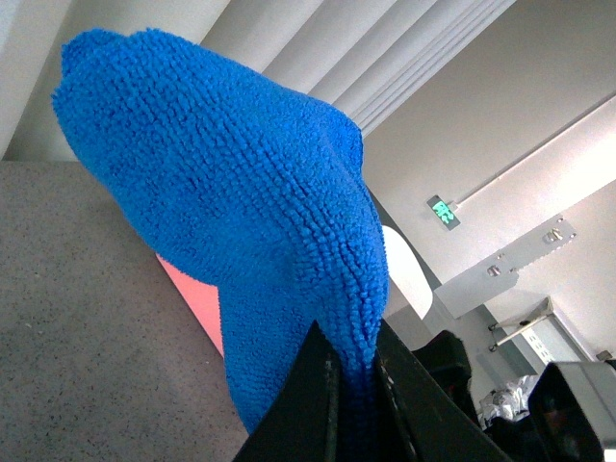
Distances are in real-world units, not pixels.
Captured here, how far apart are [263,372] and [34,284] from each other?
380 mm

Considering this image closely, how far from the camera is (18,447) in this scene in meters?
0.306

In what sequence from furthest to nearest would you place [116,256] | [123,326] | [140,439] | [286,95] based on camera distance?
[116,256] → [123,326] → [140,439] → [286,95]

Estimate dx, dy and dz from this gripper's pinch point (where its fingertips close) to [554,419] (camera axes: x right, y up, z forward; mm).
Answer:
(115, -70, 90)

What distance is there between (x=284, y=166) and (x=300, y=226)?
15 millimetres

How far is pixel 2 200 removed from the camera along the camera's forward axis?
1.390 feet

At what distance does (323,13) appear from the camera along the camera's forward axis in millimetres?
580

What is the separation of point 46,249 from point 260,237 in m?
0.436

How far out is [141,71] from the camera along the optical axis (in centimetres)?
8.6

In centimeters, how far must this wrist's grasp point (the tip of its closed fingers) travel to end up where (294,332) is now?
1.3

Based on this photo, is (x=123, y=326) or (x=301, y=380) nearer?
(x=301, y=380)

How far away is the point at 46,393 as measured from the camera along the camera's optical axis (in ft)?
1.119

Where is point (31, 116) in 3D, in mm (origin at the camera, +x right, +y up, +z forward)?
(-326, 141, 448)

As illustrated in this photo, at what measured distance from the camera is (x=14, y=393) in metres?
0.324

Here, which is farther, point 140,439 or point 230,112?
point 140,439

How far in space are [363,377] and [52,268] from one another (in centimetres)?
44.5

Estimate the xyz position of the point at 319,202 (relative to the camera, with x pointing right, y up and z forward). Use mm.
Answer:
(2, 7, 84)

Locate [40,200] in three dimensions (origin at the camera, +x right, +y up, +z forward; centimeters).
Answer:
(-32.1, 4.3, 45.8)

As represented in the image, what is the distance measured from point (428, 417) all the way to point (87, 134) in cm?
9.4

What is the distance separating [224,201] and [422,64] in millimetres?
898

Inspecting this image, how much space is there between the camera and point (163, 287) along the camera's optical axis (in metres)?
0.511

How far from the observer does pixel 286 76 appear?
67.8cm

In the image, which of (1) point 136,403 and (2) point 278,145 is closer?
(2) point 278,145

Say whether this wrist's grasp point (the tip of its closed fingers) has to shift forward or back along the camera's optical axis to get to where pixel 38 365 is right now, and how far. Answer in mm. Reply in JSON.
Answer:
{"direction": "forward", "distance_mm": 248}

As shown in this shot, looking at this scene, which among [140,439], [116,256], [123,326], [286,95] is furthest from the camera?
[116,256]

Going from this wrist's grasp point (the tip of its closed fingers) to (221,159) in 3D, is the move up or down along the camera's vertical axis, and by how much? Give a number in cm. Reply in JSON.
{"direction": "up", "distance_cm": 3.9}

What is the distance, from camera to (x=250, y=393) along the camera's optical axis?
0.126m
